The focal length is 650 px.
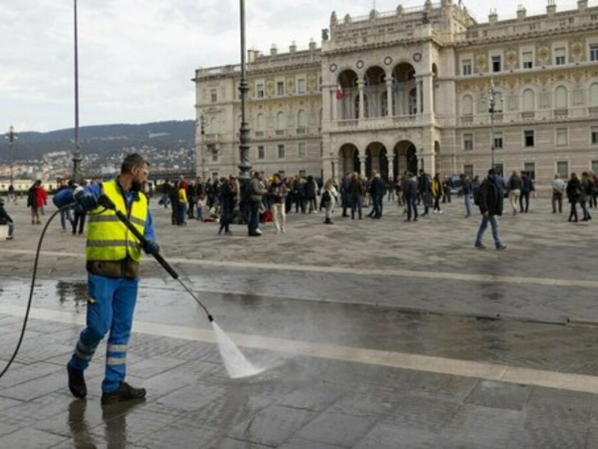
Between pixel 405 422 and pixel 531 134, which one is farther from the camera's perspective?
pixel 531 134

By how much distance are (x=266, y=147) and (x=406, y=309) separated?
6207 centimetres

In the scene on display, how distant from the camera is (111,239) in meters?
4.45

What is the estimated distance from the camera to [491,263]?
1111 centimetres

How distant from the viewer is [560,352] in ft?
18.0

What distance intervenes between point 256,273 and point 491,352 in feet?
17.8

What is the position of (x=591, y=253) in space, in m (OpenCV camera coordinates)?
(5.46, 0.54, 12.19)

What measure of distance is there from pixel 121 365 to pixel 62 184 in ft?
63.9

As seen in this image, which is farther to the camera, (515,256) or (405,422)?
(515,256)

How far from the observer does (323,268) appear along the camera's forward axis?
10.8 meters

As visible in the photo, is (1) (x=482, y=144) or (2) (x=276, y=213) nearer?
(2) (x=276, y=213)

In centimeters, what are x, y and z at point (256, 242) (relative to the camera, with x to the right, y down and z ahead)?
(-98, 41, 1526)

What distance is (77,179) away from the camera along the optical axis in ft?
91.6

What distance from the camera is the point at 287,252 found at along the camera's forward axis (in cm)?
1306

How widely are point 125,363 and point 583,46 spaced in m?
56.8

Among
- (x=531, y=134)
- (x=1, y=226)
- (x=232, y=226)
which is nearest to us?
(x=1, y=226)

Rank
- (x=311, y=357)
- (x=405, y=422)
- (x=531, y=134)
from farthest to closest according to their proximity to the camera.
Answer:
(x=531, y=134) → (x=311, y=357) → (x=405, y=422)

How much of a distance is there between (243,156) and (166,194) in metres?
15.6

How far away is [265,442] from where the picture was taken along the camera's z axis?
364 centimetres

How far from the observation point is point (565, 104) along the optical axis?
54.6 m

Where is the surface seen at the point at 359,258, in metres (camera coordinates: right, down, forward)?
(1.12, 0.62, 12.14)

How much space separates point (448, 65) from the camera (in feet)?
191

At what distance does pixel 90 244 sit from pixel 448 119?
56.3 metres
